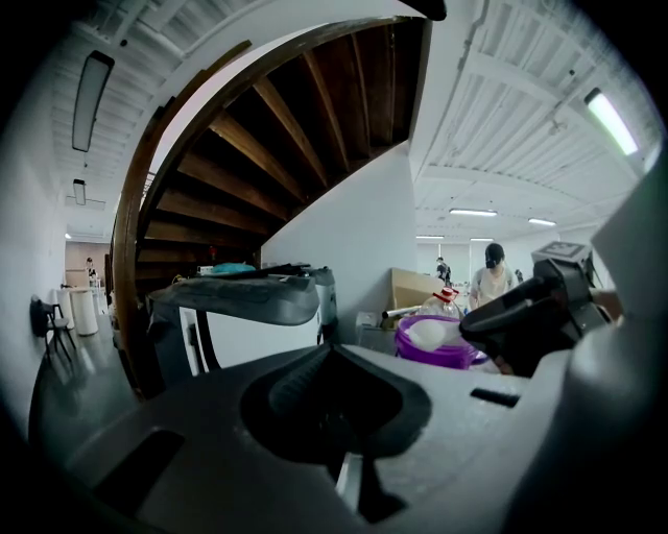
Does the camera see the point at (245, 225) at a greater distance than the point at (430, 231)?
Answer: No.
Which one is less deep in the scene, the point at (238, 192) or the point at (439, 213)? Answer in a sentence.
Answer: Out of the point at (238, 192) and the point at (439, 213), closest to the camera is the point at (238, 192).
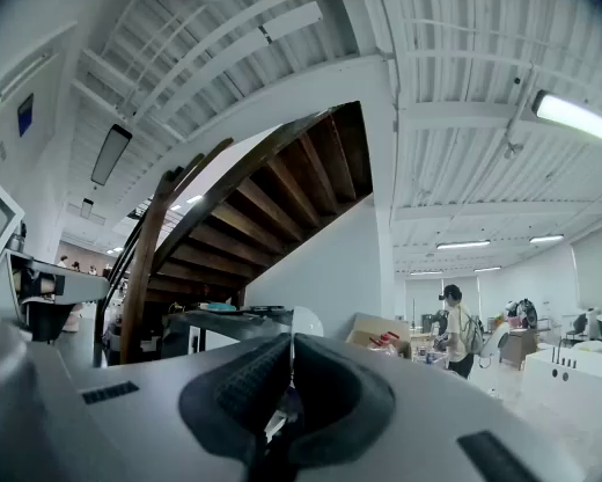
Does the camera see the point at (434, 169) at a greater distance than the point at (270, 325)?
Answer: Yes.
